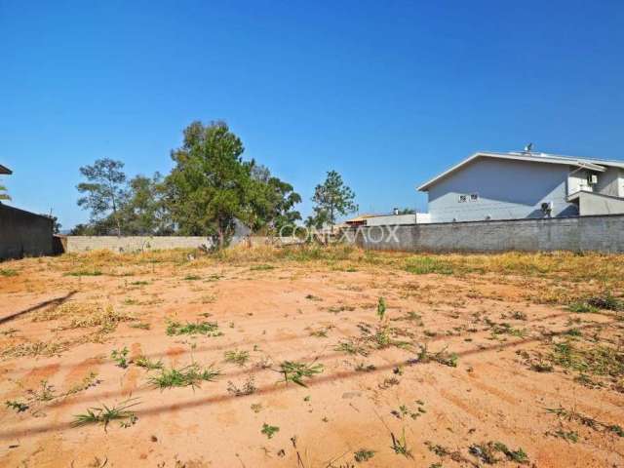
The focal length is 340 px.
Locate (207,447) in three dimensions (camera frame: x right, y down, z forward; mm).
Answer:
(-544, 1106, 1762)

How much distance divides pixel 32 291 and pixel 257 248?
9.32 meters

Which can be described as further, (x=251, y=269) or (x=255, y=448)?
(x=251, y=269)

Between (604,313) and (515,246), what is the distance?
32.0 ft

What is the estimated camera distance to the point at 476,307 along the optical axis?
187 inches

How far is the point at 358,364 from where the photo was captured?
9.07 feet

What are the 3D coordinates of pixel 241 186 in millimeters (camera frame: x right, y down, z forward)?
(-4039, -2702, 19391)

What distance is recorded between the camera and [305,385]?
7.89 ft

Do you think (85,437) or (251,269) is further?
(251,269)

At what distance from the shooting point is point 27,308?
4.87 meters

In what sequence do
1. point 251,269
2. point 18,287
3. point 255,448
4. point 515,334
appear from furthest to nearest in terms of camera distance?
point 251,269 > point 18,287 > point 515,334 > point 255,448

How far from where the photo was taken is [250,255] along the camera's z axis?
14188 millimetres

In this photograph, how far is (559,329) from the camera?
3.63 m

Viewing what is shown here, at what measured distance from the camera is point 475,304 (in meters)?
4.94

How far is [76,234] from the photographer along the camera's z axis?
3158cm

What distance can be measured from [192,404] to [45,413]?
84 centimetres

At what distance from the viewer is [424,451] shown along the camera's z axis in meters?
1.73

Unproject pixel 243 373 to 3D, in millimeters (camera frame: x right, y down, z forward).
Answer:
(-523, 1064, 2580)

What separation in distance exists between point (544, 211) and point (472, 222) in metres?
4.69

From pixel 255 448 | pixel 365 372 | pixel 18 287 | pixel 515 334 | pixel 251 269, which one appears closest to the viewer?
pixel 255 448

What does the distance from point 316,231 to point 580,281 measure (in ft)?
44.4

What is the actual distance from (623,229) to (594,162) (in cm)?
819
